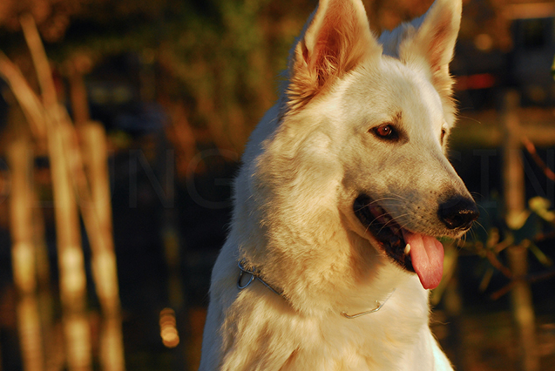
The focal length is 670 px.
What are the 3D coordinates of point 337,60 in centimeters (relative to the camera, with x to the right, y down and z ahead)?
(25, -52, 279)

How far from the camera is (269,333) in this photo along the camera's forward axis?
8.58ft

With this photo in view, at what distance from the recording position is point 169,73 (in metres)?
20.1

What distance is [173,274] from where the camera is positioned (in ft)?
46.7

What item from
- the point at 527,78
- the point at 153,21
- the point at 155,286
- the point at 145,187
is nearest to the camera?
the point at 155,286

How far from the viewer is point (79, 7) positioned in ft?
47.1

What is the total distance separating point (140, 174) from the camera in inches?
754

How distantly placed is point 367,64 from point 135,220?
1611cm

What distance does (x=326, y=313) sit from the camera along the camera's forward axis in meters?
2.66

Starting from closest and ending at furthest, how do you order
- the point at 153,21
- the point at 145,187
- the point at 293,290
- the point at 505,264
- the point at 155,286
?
the point at 293,290
the point at 505,264
the point at 155,286
the point at 153,21
the point at 145,187

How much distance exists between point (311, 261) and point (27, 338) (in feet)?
25.9

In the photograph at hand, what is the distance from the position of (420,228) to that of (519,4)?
96.8 feet

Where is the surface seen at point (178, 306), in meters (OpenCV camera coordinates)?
(-1.66, 2.03, 11.23)

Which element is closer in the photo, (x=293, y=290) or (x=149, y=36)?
(x=293, y=290)

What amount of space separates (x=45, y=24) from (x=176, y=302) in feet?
21.9

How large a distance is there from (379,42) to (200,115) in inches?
676

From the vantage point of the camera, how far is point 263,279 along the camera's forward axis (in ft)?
8.86

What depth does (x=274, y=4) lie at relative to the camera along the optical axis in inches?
697

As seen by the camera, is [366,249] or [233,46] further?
[233,46]

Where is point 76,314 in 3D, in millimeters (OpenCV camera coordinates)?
(-3143, 2020, 10469)

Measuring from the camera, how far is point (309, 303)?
2655mm

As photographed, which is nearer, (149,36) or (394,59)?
(394,59)

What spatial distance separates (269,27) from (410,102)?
54.1ft
